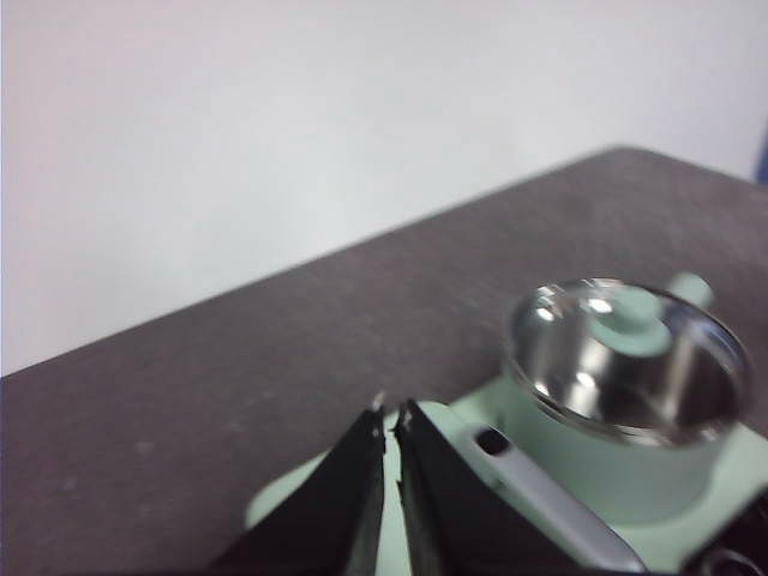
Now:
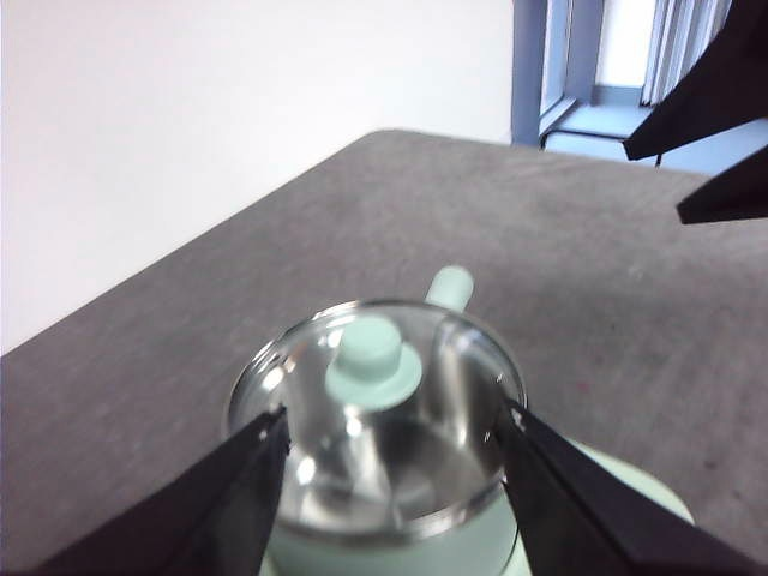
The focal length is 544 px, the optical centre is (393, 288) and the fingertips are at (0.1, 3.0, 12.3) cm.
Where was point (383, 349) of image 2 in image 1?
[646, 312]
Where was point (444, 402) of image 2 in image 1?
[663, 381]
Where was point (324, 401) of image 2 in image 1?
[568, 348]
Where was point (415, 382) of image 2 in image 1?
[663, 346]
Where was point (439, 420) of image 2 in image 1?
[654, 394]
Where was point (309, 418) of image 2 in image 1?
[552, 359]
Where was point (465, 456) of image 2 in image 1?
[669, 425]
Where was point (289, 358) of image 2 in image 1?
[553, 308]
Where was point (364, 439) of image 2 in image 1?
[587, 389]
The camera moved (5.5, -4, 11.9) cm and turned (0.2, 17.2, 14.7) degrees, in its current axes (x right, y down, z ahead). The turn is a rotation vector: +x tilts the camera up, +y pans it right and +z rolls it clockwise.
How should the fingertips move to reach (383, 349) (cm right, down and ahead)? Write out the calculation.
In image 1: (646, 312)
Lens distortion: small
Corrected for the turn = (646, 312) rotated by (-0.2, -17.2, -14.7) degrees = (467, 272)
Shift in x = 467 - 383 = 84 px
Pixels from centre = 467 - 393 = 74 px
Depth = (focal length * move right - pixels from centre * move ahead) / shift = (544 * 5.5 - 74 * 11.9) / 84 = (2992 - 880.6) / 84 = 2111.4 / 84 = 25.1 cm
Right of the camera = (x - centre x) * depth / focal length = (383 - 393) * 25.1 / 544 = -0.5 cm
Down from the camera = (y - centre y) * depth / focal length = (349 - 288) * 25.1 / 544 = 2.8 cm
From the fingertips = (right, down, depth) - fingertips = (-0.5, 2.8, 25.1) - (0.1, 3.0, 12.3) = (-0.6, -0.2, 12.8) cm
Is that point where the fingertips would close? no
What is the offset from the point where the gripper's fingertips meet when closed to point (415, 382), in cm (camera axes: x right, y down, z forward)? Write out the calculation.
In image 1: (663, 346)
Lens distortion: small
Corrected for the turn = (663, 346) rotated by (-0.2, -17.2, -14.7) degrees = (488, 298)
Shift in y = 298 - 382 = -84 px
Pixels from centre = 298 - 288 = 10 px
Depth = (focal length * move down - pixels from centre * move ahead) / shift = (544 * (-4) - 10 * 11.9) / (-84) = (-2176 - 119) / (-84) = -2295 / (-84) = 27.3 cm
Right of the camera = (x - centre x) * depth / focal length = (415 - 393) * 27.3 / 544 = 1.1 cm
Down from the camera = (y - centre y) * depth / focal length = (382 - 288) * 27.3 / 544 = 4.7 cm
From the fingertips = (right, down, depth) - fingertips = (1.1, 4.7, 27.3) - (0.1, 3.0, 12.3) = (1.0, 1.7, 15.0) cm
Is that point where the fingertips would close? no
